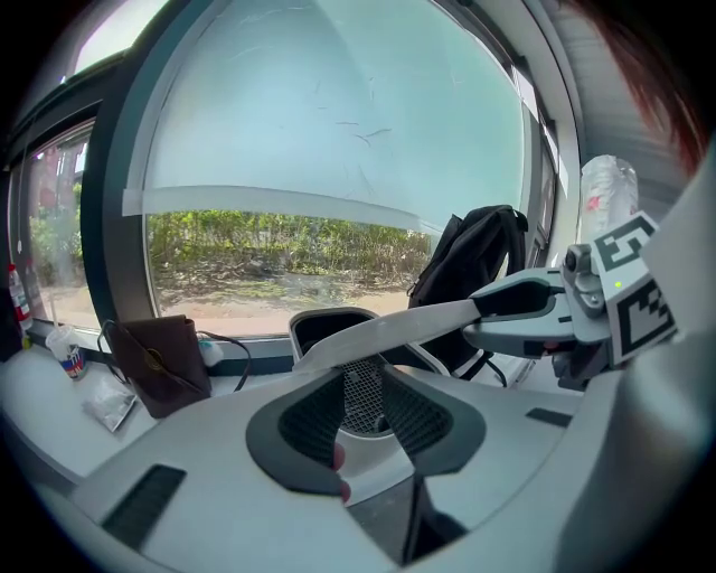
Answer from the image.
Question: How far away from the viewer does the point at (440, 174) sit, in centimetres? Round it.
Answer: 44

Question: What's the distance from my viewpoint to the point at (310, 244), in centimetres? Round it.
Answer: 39

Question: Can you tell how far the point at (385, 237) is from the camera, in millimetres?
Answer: 470

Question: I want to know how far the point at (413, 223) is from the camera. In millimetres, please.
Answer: 463

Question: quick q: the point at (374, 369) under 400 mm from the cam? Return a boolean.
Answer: true

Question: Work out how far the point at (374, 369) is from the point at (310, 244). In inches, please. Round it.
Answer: 12

